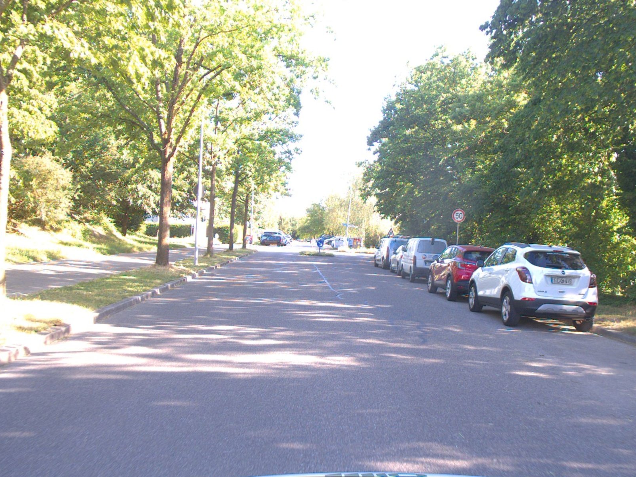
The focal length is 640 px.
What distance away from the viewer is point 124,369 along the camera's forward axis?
7.43 metres

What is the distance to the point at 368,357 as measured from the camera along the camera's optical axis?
835 cm

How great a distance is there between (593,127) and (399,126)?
22369 millimetres

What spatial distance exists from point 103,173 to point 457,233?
1978 cm

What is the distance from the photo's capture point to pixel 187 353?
8.53m

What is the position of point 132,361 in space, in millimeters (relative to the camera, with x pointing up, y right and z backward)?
(-1428, -2247, -7893)

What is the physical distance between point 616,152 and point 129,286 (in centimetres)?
1267

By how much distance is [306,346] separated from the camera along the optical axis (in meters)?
9.13

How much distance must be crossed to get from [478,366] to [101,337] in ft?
17.8

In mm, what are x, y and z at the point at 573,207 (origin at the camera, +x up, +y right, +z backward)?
(854, 7330, -18123)

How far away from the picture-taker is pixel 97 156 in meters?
37.1

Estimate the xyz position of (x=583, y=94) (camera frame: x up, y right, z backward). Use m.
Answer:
(2.74, 5.32, -12.63)

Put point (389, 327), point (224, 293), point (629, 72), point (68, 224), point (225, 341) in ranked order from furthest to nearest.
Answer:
point (68, 224), point (224, 293), point (629, 72), point (389, 327), point (225, 341)

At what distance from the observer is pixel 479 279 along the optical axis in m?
15.1

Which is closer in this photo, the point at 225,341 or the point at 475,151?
the point at 225,341

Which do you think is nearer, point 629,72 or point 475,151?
point 629,72

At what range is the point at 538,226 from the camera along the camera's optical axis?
71.8ft

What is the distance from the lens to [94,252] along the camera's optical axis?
30.9 meters

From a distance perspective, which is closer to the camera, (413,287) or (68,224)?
(413,287)

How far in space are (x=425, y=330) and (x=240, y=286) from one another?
9.37m

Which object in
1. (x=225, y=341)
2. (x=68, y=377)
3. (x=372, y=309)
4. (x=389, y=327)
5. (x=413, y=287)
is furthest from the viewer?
(x=413, y=287)

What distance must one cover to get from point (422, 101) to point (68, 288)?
22990 mm

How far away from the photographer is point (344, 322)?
11.7 meters
